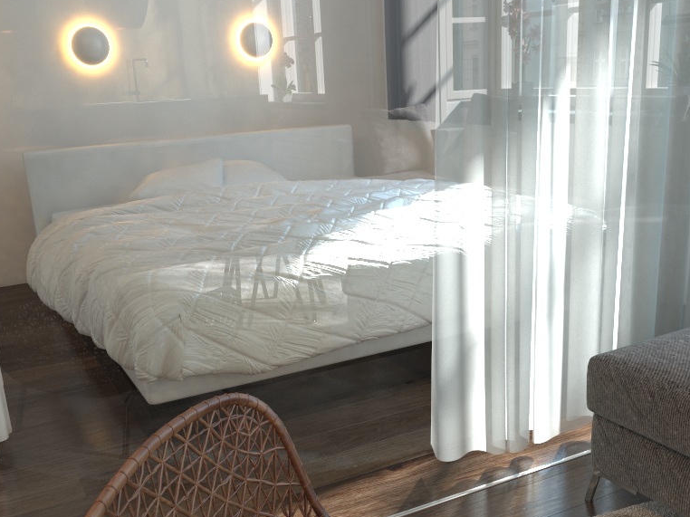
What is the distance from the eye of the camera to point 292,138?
1678 mm

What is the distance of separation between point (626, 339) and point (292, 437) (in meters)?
1.03

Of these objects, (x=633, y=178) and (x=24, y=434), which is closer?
(x=24, y=434)

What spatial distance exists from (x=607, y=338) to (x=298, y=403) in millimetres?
937

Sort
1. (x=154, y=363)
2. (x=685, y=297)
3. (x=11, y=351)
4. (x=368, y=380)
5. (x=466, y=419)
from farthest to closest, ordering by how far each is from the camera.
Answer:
(x=685, y=297) → (x=466, y=419) → (x=368, y=380) → (x=154, y=363) → (x=11, y=351)

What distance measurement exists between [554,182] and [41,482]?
1371 mm

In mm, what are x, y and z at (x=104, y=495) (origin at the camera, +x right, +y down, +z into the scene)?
(-229, 226, 751)

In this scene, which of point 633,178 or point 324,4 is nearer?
point 324,4

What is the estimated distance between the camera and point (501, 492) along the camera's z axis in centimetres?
208

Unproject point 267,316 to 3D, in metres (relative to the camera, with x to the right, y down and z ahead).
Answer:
(-0.17, 0.13, 1.72)

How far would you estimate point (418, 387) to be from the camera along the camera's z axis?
194 cm

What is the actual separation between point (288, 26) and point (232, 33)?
12 centimetres

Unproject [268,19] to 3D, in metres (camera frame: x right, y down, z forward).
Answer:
(-0.15, -0.47, 1.61)

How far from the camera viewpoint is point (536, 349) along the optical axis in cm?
210

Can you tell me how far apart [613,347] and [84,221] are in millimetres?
1466

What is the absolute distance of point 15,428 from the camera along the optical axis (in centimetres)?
152

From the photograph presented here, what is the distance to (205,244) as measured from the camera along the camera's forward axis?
1631 mm

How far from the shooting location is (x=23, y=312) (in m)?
1.49

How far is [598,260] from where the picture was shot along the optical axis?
7.02ft

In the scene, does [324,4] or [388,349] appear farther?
[388,349]

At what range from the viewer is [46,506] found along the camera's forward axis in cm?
158

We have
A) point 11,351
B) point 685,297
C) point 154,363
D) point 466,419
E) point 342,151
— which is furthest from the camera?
point 685,297

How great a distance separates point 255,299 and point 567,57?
959 millimetres
